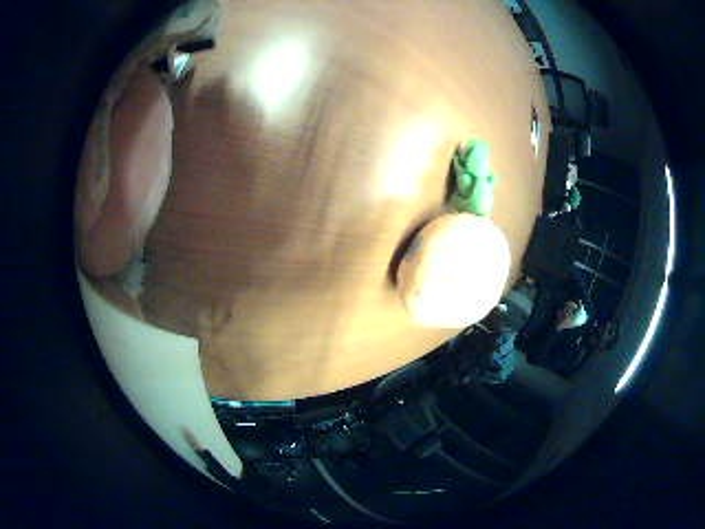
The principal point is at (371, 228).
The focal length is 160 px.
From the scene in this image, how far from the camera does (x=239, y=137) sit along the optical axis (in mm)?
66

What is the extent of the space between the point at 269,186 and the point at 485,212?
16.2 centimetres

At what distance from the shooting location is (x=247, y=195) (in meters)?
0.079

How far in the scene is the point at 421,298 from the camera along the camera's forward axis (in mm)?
100

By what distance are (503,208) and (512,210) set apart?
86 mm

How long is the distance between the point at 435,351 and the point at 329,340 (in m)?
2.236

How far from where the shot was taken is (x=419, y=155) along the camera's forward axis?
5.11 inches

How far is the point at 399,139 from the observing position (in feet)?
0.381

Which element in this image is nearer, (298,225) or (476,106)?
(298,225)

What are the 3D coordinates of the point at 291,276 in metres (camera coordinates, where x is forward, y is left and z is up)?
(0.108, 0.057, -0.036)

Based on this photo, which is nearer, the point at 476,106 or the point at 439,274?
the point at 439,274

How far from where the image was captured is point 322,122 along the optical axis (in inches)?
3.41

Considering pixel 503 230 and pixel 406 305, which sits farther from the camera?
pixel 503 230

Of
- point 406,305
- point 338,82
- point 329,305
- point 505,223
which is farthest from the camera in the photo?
point 505,223

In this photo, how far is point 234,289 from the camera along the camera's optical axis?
0.088 meters

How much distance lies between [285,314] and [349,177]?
118 millimetres

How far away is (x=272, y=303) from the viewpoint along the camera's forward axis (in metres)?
0.105

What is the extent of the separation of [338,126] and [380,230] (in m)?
0.083

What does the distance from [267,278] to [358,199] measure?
8.5 cm

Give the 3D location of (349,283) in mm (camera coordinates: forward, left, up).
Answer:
(136, 19, -49)

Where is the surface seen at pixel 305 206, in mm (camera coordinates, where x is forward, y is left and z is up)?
(98, 42, 13)

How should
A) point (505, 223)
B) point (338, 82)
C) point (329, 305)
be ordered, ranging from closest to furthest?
point (338, 82)
point (329, 305)
point (505, 223)

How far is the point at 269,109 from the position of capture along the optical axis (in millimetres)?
69
